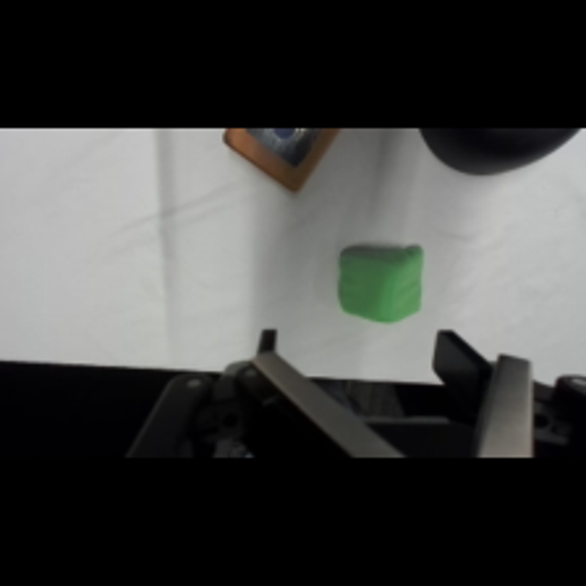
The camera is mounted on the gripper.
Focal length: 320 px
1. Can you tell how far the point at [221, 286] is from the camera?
39.8 centimetres
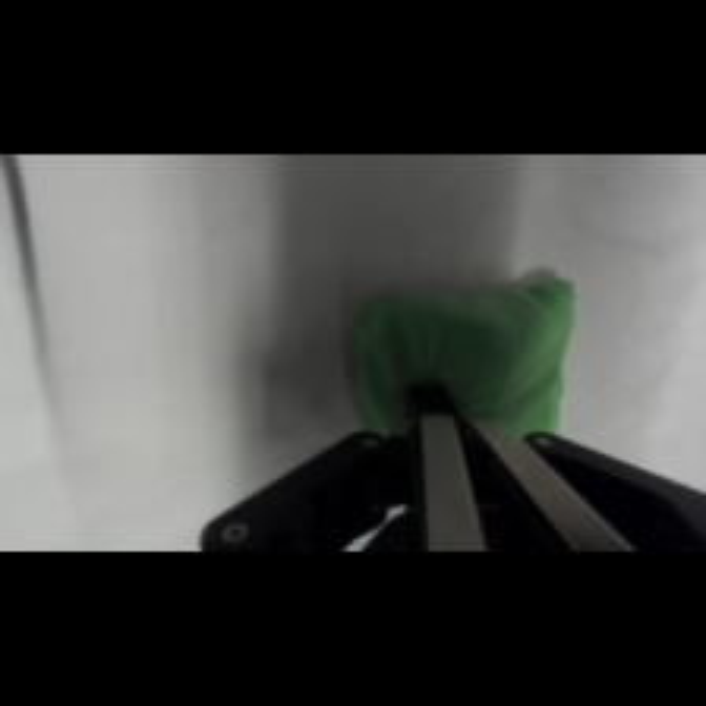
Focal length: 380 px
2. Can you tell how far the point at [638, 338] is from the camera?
19.9 centimetres
